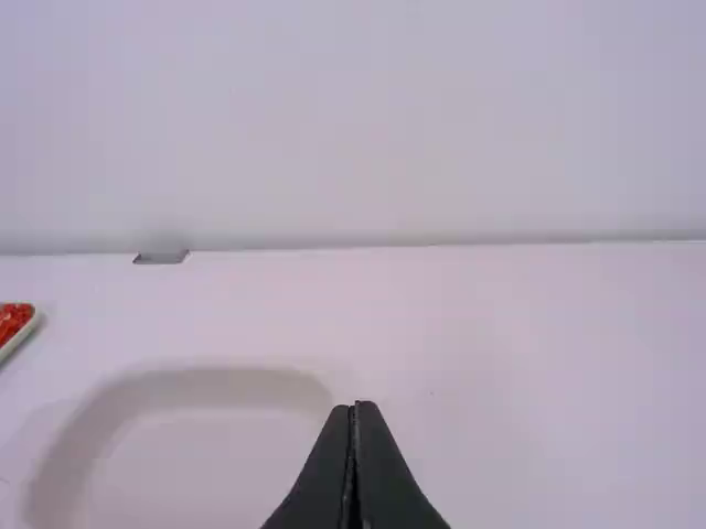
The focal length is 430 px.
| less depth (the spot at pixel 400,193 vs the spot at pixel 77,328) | The spot at pixel 77,328 |
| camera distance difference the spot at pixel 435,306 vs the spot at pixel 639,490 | 18.0cm |
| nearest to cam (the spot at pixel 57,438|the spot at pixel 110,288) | The spot at pixel 57,438 |
